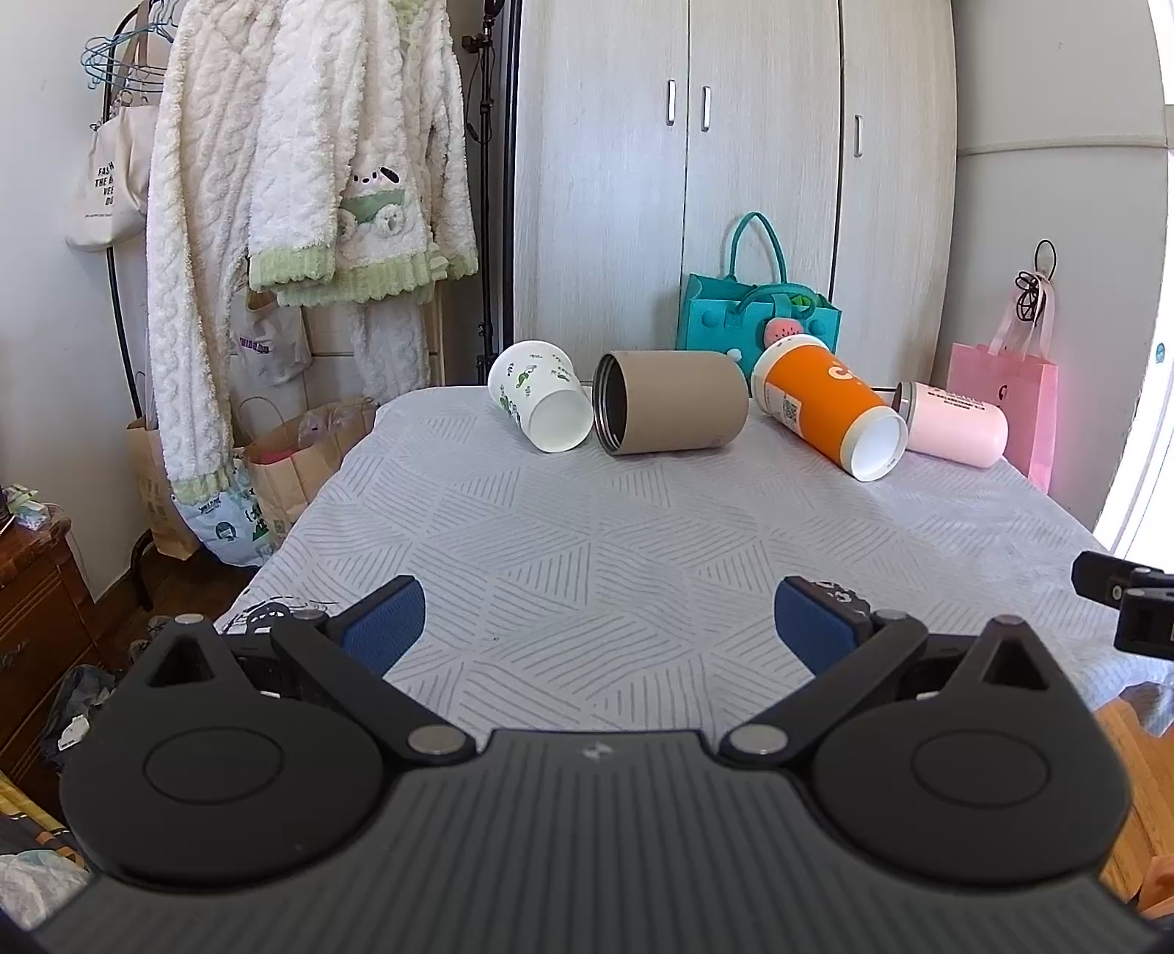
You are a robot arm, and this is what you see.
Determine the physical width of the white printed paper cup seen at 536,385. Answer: 5.9 cm
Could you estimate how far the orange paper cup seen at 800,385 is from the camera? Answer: 41.9 cm
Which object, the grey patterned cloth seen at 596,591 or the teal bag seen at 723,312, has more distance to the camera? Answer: the teal bag
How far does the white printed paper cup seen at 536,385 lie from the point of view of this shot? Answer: 39.1 cm
